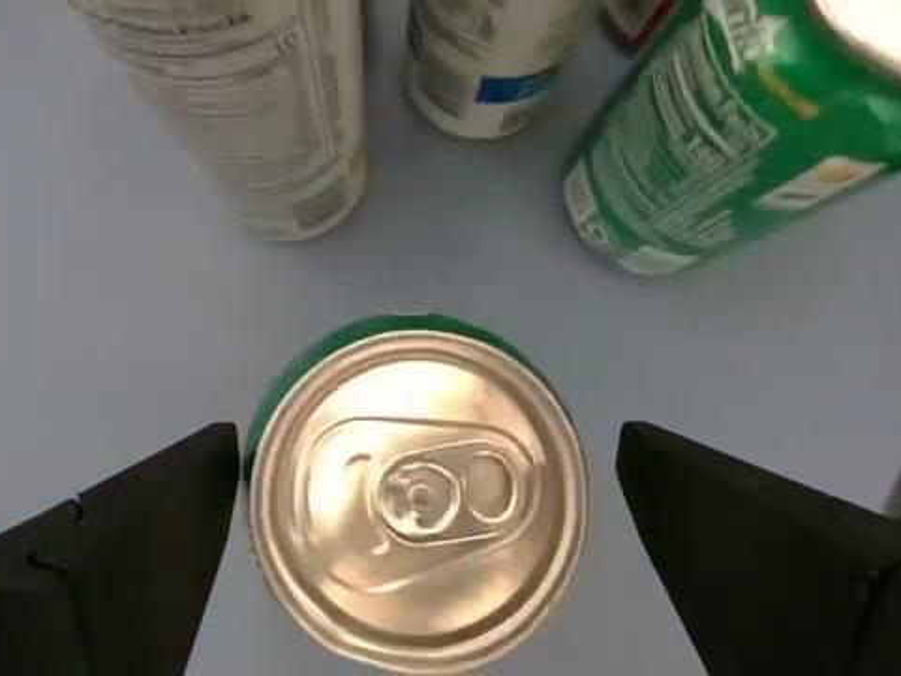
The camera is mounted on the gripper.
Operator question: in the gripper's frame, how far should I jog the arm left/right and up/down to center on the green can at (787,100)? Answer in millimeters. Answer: right 72, up 60
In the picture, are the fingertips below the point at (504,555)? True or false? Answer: False.
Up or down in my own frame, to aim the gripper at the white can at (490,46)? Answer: up
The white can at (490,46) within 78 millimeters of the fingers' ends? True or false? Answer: False.
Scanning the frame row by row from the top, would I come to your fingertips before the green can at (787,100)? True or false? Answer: False.
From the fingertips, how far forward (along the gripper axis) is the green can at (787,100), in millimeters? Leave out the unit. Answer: 32
